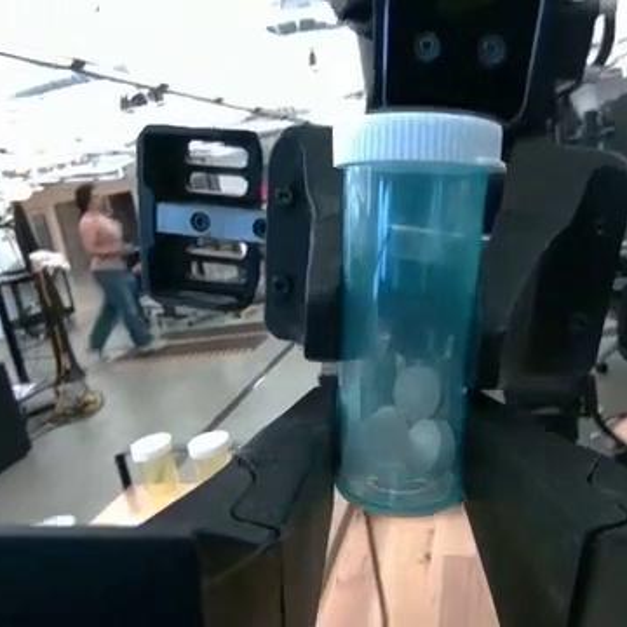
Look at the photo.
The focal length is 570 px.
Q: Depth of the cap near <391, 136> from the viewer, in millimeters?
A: 84 mm
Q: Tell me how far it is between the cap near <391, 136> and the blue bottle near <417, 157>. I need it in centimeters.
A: 0.5 cm
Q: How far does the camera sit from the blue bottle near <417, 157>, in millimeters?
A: 84 mm
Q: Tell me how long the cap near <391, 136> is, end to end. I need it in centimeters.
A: 2.7 cm
